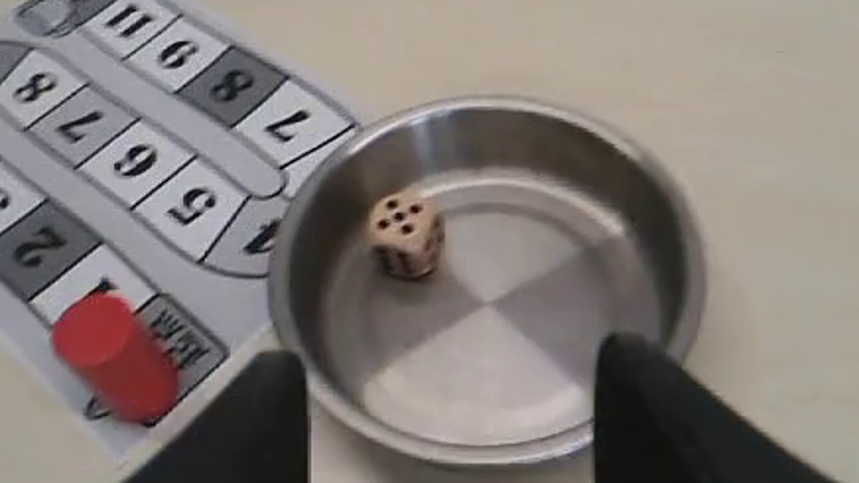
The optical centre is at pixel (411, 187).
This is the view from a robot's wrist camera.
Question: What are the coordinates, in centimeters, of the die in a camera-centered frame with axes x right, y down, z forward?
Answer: [-0.2, 1.7, 43.2]

